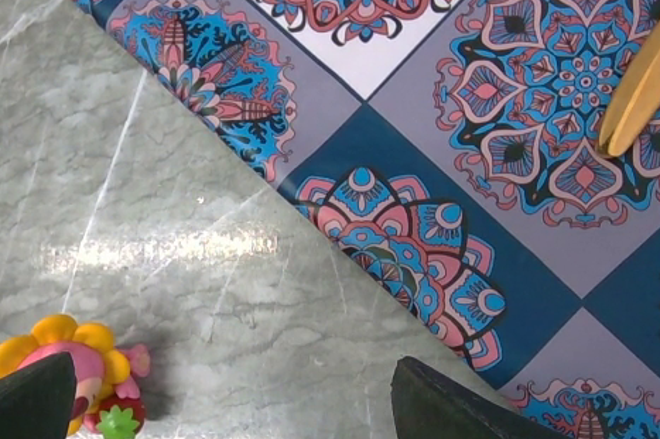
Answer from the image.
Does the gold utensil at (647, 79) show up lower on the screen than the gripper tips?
No.

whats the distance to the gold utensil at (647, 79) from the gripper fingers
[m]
0.188 m.

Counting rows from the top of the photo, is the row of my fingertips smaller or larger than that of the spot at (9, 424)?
Smaller.

